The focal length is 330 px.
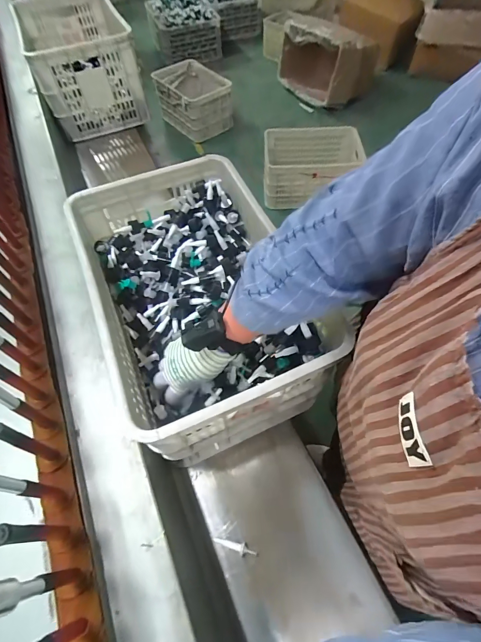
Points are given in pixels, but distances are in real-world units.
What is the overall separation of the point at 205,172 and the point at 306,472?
0.675 m

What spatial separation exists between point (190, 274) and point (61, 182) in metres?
0.458

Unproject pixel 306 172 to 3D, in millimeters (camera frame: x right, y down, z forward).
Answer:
(355, -797, 1765)

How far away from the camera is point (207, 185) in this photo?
73.2cm

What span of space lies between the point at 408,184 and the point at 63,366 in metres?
0.593

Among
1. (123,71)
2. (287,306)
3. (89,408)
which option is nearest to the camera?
(287,306)

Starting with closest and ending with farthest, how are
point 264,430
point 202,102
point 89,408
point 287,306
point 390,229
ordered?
point 390,229
point 287,306
point 89,408
point 264,430
point 202,102

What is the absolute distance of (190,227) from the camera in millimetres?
726

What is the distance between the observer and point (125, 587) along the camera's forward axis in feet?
1.401

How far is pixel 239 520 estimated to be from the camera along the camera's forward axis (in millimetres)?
621

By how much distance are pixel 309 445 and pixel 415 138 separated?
120.7 centimetres

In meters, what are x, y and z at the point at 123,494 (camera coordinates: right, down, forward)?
(-0.173, 0.257, 0.486)

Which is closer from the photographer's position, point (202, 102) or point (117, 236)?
point (117, 236)

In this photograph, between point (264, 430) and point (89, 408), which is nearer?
point (89, 408)

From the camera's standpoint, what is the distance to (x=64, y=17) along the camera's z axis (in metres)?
1.216

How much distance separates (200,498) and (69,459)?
0.887 ft

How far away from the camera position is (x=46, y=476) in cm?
46.5

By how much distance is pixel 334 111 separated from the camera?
7.591ft

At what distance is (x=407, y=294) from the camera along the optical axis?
271mm

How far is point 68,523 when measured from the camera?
443 mm

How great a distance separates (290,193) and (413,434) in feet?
6.104

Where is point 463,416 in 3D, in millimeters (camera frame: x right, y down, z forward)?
(130, 55, 191)

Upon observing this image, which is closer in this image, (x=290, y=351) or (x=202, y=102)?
(x=290, y=351)
